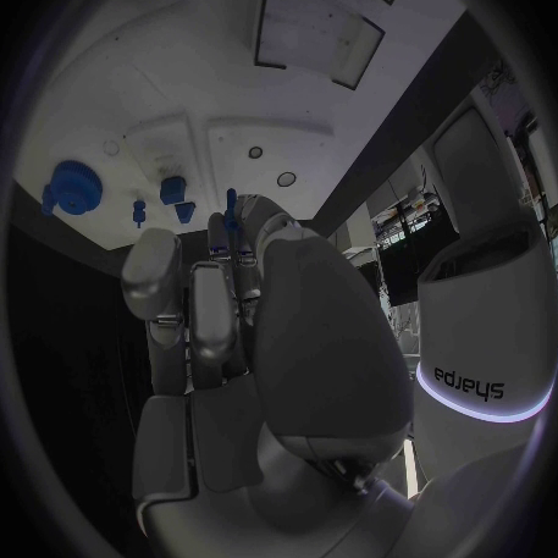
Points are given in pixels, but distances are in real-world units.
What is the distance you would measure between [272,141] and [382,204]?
1067 millimetres

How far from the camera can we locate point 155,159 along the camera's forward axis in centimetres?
10.1

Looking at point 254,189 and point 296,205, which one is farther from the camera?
point 296,205

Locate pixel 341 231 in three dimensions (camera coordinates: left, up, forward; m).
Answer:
(-0.558, 0.338, 1.384)

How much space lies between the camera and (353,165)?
0.175 meters

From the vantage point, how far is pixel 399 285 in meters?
0.950

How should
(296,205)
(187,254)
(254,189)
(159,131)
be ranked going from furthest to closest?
(187,254)
(296,205)
(254,189)
(159,131)

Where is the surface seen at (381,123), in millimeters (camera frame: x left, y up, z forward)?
(-105, 124, 118)

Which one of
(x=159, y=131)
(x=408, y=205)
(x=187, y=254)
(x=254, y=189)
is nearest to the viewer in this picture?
(x=159, y=131)

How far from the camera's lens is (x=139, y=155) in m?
0.090

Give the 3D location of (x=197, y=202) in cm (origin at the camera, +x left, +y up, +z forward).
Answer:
(9.7, 7.3, 17.3)

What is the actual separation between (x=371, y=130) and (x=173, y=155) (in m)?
0.189

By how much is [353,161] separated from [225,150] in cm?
14.7

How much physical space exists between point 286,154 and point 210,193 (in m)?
0.093

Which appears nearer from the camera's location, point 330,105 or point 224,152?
point 330,105

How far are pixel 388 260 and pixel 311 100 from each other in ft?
3.979

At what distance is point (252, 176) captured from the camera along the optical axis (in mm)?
159

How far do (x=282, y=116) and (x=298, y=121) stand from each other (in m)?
0.014

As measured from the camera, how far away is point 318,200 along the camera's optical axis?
24.0 centimetres

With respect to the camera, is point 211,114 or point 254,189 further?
point 254,189

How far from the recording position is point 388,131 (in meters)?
0.126

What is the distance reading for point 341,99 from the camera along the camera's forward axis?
0.312ft

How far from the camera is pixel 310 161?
6.16 inches
